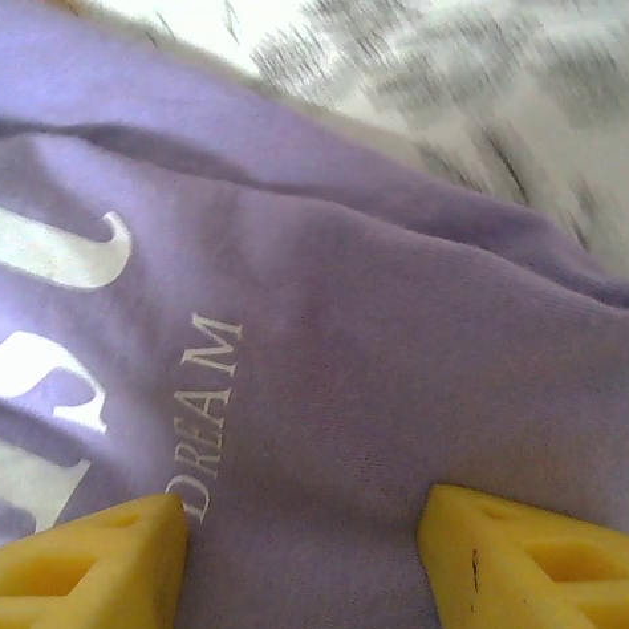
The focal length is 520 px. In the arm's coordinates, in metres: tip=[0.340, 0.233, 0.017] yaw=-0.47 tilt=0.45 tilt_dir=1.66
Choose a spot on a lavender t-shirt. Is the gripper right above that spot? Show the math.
Lavender t-shirt: at (408, 345)
Going straight down, the gripper lands at: (320, 500)
Gap right in the image ≈ 0.017 m
Gap up in the image ≈ 0.030 m
Image right, in the arm's axes = (cos(yaw), sin(yaw)) = (cos(-0.47), sin(-0.47)) = (0.892, -0.453)
Image up, in the arm's axes = (-sin(yaw), cos(yaw)) = (0.453, 0.892)
Move = gap right * image right + gap up * image up = 0.017 * (0.892, -0.453) + 0.030 * (0.453, 0.892) = (0.029, 0.019) m
Goal = tip + move = (0.340, 0.233) + (0.029, 0.019) = (0.369, 0.252) m
Length of the move = sqrt(0.029^2 + 0.019^2) = 0.035 m
Lined up (within 0.02 m)? 0.035 >= 0.02, so no
